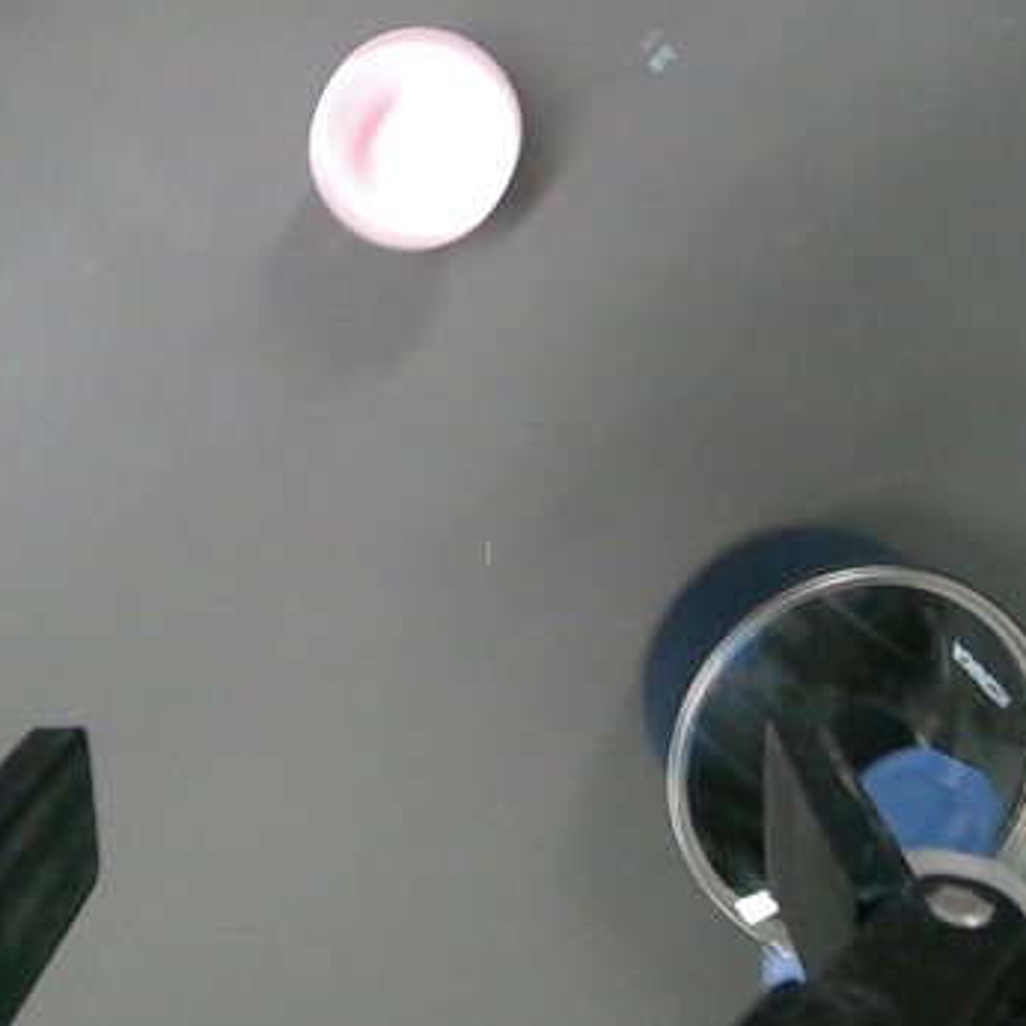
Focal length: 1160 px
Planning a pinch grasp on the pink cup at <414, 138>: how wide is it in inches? About 3.1 inches.
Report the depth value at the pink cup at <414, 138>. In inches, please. Roughly 18.6 inches.
